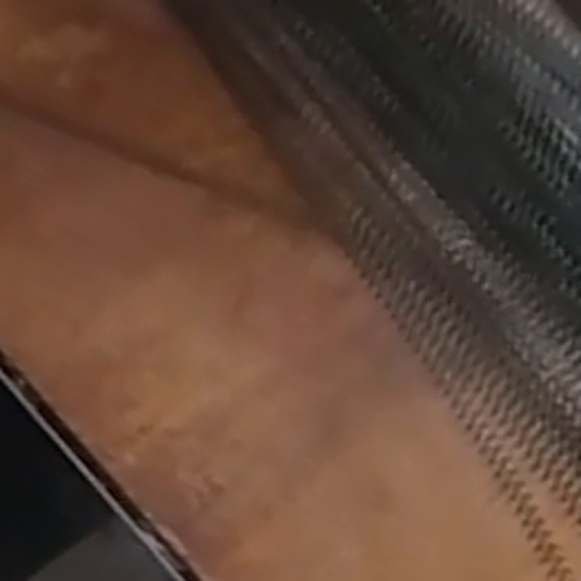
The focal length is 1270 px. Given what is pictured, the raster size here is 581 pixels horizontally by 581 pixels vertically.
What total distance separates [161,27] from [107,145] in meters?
0.05

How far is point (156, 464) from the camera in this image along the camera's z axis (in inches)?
17.07

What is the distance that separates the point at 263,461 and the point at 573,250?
0.13 meters

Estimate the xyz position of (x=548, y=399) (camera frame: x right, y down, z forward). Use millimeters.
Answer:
(90, 38, 441)

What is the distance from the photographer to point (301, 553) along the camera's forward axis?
429 mm

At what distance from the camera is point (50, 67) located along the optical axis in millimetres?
474

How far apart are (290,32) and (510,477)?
180 millimetres

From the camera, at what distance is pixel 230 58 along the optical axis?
47.3 centimetres

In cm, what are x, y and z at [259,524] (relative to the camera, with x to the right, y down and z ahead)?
(-1.1, 8.0, 43.1)

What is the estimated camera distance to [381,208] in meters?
0.46

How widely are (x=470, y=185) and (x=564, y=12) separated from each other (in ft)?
0.26

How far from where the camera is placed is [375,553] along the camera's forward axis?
1.410 ft

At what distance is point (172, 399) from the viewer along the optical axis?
438 millimetres

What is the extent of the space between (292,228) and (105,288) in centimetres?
7.0

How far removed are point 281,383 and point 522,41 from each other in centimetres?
15.5

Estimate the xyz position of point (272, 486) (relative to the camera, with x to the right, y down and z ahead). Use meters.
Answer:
(-0.006, 0.067, 0.435)

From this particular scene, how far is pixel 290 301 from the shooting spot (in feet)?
1.48

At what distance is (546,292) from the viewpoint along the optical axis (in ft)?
1.47
